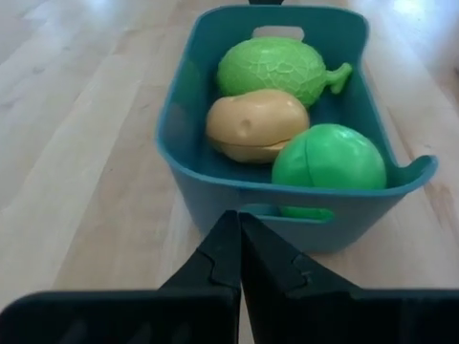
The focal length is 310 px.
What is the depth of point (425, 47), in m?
0.28
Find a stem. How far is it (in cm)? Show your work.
Pixel: (338, 78)
Edge pixels: (328, 84), (351, 73)
Span in the image = √((351 − 328)² + (84 − 73)²) = 25 px
Real span ≈ 1.5 cm
Distance = focal length × real span / span in the image = 310 × 1.5 / 25 = 18.6 cm
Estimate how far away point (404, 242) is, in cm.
15.2
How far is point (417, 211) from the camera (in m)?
0.16
